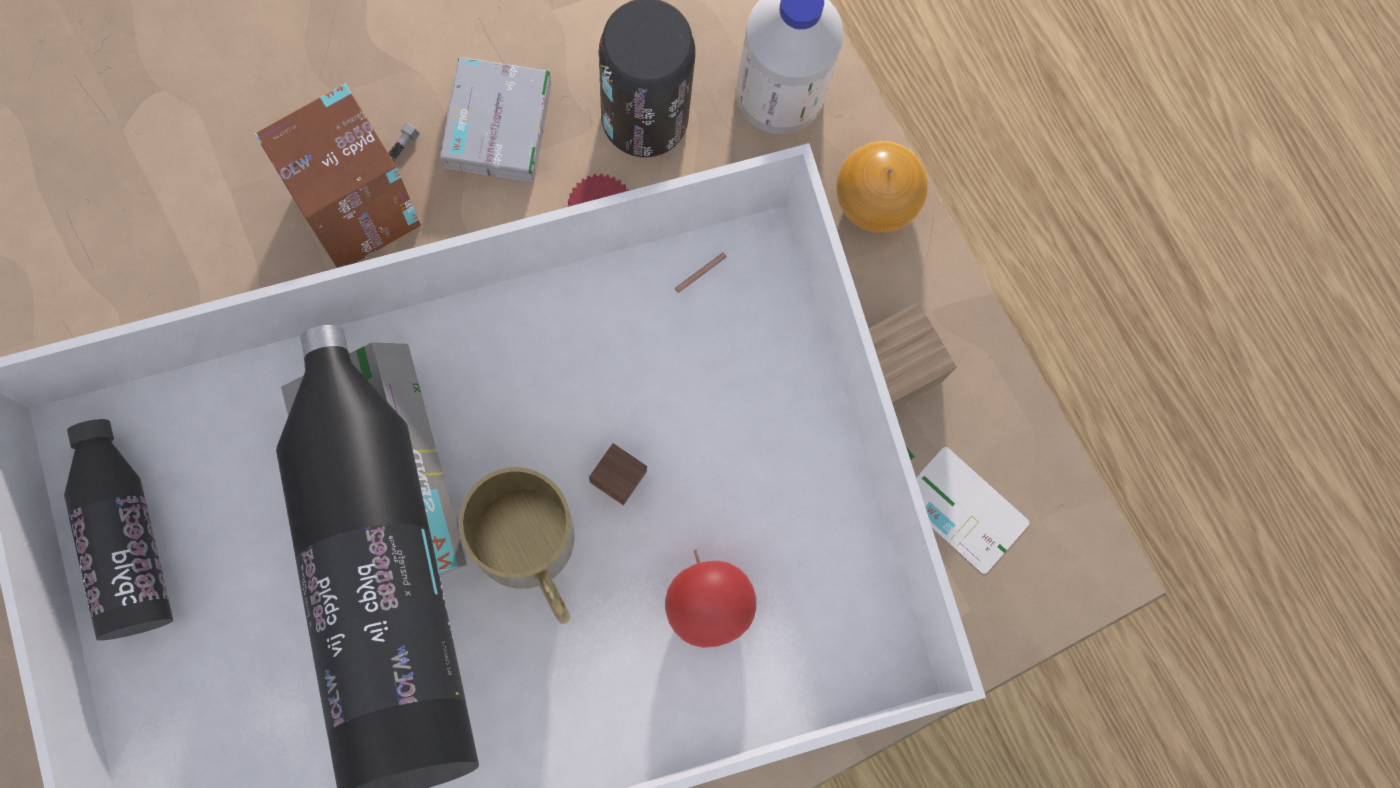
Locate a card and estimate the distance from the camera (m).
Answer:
(968, 510), 1.224 m

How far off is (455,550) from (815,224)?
1.131 ft

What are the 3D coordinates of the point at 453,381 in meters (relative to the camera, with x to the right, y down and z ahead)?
(-0.185, -0.009, 1.223)

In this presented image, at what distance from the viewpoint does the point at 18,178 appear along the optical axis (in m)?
1.241

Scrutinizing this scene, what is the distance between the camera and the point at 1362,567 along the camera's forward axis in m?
1.906

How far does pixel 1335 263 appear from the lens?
197.8cm

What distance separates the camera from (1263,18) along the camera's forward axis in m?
2.036

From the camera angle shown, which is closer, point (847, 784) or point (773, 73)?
point (773, 73)

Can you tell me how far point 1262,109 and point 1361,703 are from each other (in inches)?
28.46

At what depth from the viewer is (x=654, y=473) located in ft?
3.992

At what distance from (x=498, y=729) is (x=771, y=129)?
1.638 ft

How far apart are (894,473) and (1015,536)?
0.140 metres

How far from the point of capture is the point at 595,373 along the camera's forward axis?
4.033ft

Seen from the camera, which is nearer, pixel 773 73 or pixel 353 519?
pixel 353 519

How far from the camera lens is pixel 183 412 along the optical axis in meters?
1.209

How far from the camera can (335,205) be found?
111.4 cm

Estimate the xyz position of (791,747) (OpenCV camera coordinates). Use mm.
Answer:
(60, 231, 1068)

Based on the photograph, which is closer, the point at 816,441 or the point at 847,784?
the point at 816,441
